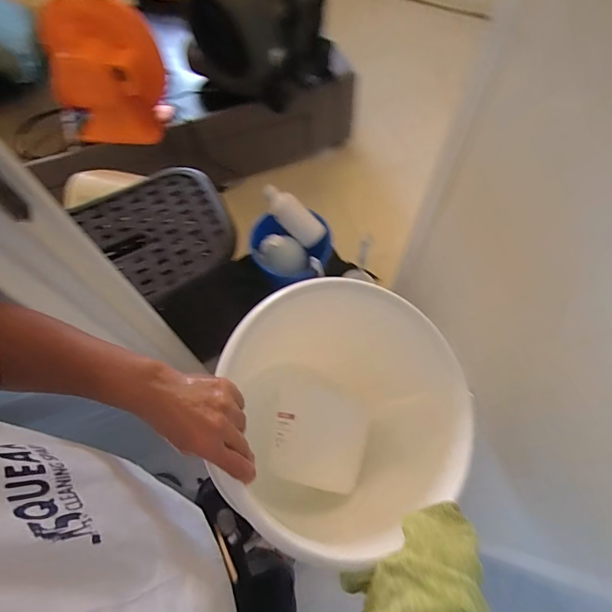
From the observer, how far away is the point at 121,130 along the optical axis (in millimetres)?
1375

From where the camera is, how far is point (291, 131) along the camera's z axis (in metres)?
1.534

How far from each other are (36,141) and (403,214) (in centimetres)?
131.0

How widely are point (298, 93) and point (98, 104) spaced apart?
0.671 metres

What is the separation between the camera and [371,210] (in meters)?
1.552

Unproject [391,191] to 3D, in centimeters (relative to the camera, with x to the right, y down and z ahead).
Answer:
(35.4, -47.0, 154.3)

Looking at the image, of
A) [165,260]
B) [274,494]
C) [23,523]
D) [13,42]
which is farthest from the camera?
[13,42]

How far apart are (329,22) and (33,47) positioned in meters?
1.118

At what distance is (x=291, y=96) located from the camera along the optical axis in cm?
135.1

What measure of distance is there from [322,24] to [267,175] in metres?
0.580

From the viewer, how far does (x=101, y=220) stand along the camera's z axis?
35.57 inches

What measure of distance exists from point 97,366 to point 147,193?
0.684 m

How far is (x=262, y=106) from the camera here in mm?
1373

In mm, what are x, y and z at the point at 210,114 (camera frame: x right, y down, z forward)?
(-342, -687, 1368)

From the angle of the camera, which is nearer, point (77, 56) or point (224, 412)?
point (224, 412)

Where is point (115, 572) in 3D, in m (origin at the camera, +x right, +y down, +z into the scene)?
(-0.119, 0.168, 0.251)

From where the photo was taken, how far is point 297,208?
1.171 meters

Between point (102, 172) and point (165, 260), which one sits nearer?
point (165, 260)

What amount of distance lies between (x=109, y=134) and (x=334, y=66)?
0.857m

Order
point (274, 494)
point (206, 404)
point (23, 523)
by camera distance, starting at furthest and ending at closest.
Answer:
point (274, 494)
point (206, 404)
point (23, 523)

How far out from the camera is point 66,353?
0.357m

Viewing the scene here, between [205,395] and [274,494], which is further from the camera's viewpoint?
[274,494]

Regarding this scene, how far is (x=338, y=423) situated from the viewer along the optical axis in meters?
0.577
